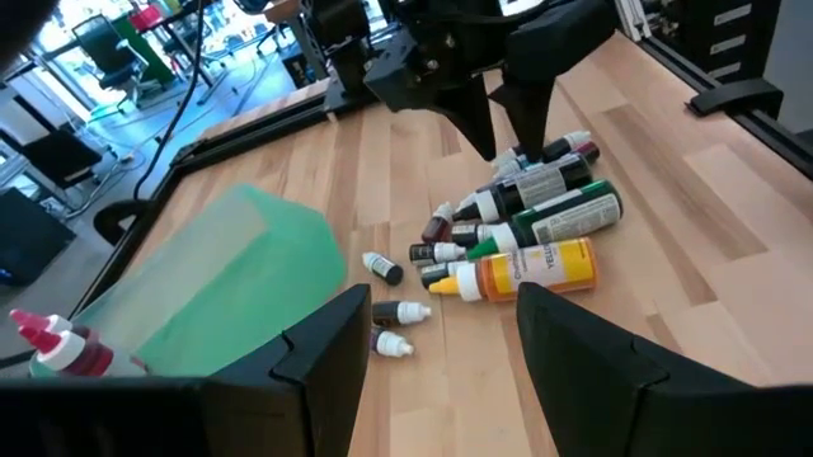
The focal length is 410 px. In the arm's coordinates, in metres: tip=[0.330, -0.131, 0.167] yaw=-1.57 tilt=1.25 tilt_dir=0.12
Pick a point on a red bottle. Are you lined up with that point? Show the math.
Red bottle: at (74, 356)
Where the gripper would land, going straight down: below the image
Offset right in the image: about -0.318 m
Offset up in the image: about 0.108 m
Image right, in the arm's axes = (cos(yaw), sin(yaw)) = (cos(-1.57), sin(-1.57)) = (0.001, -1.000)
Image up, in the arm's axes = (-sin(yaw), cos(yaw)) = (1.000, 0.001)
Move = offset right * image right + offset up * image up = -0.318 * (0.001, -1.000) + 0.108 * (1.000, 0.001) = (0.108, 0.318) m
Goal = tip + move = (0.330, -0.131) + (0.108, 0.318) = (0.438, 0.187) m
Length of the move = sqrt(0.108^2 + 0.318^2) = 0.336 m
Lined up (within 0.02 m)? 0.336 >= 0.02, so no
